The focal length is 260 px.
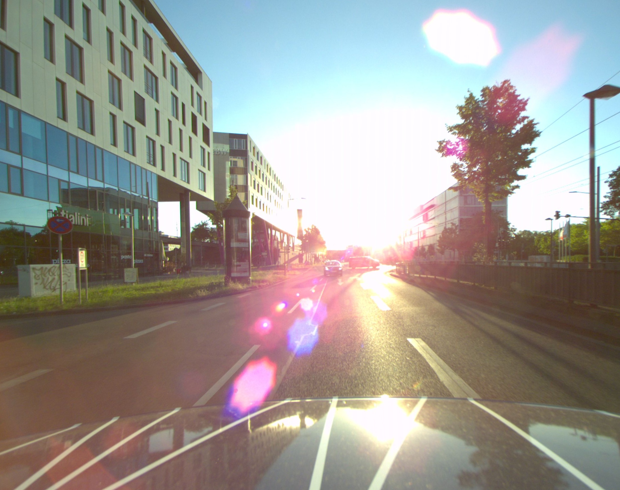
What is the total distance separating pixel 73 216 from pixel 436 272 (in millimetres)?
24624

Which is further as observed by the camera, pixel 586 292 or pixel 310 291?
pixel 310 291

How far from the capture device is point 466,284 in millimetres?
9931

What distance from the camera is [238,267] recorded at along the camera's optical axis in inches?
610

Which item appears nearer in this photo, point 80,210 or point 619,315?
point 619,315

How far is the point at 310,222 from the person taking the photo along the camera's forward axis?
77.2 meters

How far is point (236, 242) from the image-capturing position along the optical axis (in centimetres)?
1539

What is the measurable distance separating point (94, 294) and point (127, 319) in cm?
569

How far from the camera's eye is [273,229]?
7692 cm

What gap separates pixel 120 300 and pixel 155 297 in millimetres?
1205

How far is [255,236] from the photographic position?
261 feet

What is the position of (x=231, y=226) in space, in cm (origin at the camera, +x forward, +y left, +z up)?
(1561, 435, 96)

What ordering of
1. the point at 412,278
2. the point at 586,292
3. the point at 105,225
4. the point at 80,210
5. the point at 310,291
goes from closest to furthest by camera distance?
the point at 586,292 → the point at 310,291 → the point at 412,278 → the point at 80,210 → the point at 105,225

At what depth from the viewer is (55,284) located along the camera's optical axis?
39.8 feet

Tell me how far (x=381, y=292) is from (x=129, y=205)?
2450 cm

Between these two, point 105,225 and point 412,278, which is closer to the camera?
point 412,278

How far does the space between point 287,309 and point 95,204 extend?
69.5 ft

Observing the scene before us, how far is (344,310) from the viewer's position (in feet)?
28.2

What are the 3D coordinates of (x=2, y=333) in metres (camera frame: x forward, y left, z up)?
(7.24, 7.62, -2.24)

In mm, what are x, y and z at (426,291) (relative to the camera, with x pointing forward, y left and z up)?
(12030, -5664, -2241)

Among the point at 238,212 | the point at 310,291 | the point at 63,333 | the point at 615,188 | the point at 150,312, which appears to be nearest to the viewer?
the point at 63,333

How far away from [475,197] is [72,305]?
15764 millimetres

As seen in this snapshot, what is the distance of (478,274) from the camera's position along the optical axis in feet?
30.1
